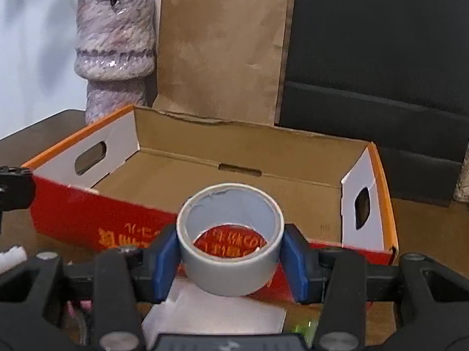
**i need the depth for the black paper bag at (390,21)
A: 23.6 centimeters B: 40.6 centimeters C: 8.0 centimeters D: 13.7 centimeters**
B

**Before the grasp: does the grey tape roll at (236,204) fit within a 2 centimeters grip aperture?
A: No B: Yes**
A

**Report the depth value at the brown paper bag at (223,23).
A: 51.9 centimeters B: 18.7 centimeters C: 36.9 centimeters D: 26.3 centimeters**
A

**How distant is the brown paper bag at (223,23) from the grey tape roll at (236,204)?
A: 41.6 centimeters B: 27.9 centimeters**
A

